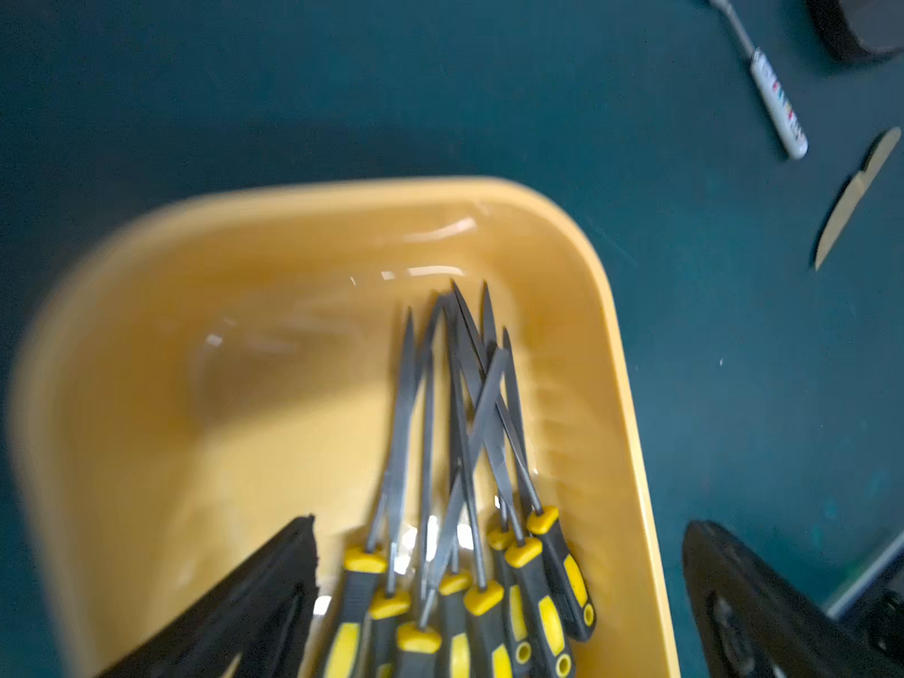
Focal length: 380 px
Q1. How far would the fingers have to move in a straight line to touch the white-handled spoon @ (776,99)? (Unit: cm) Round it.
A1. Approximately 36cm.

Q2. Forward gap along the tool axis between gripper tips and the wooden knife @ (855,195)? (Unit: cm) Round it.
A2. Approximately 30cm.

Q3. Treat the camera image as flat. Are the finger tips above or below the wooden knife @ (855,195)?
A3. Below.

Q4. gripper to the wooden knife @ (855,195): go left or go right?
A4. Right.

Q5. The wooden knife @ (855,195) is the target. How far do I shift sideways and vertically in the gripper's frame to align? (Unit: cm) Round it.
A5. 32cm right, then 3cm up.

